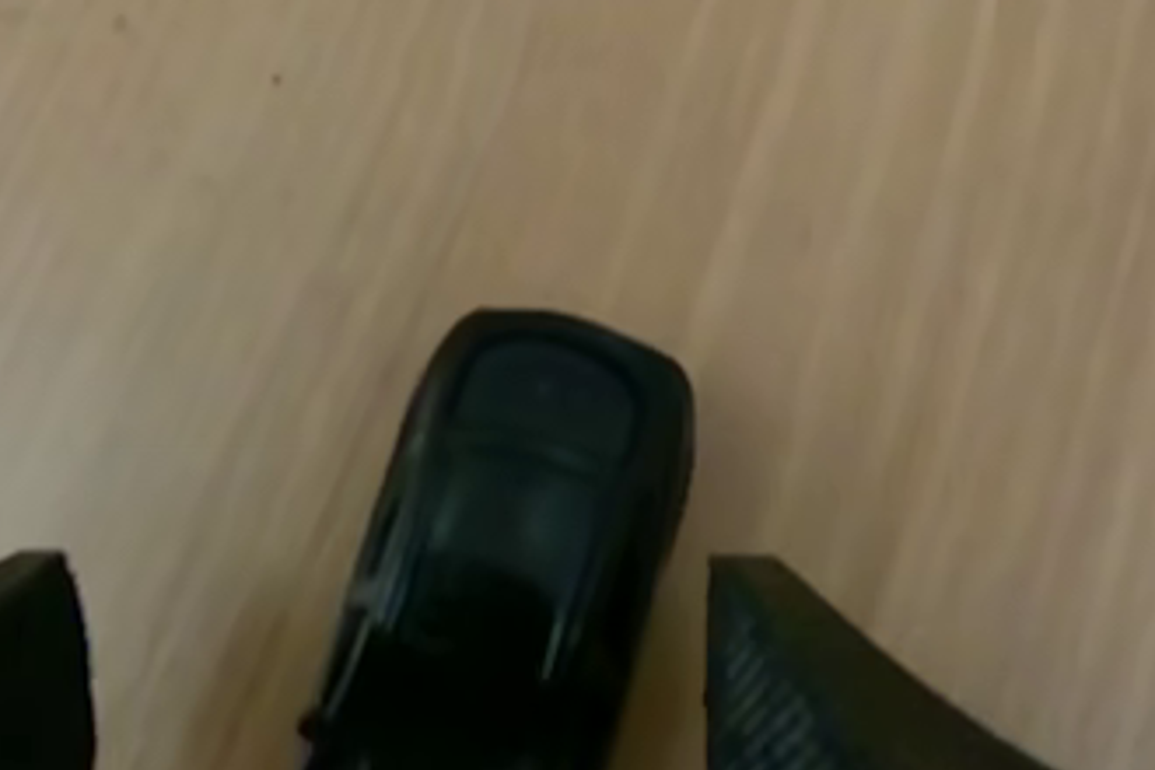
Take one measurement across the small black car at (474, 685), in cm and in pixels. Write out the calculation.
True size ≈ 2.6 cm
Opposite edges: (335, 645), (614, 725)
Apparent size = sqrt((614 - 335)^2 + (725 - 645)^2) = 290 px
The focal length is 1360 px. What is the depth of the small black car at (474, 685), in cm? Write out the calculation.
Distance from the camera = focal length * true size / apparent size = 1360 * 2.6 / 290 = 12.2 cm
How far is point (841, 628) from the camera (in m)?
0.102
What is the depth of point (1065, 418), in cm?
14.0
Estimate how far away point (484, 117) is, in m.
0.153
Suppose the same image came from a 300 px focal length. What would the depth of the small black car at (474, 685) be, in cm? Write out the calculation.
Distance from the camera = focal length * true size / apparent size = 300 * 2.6 / 290 = 2.7 cm
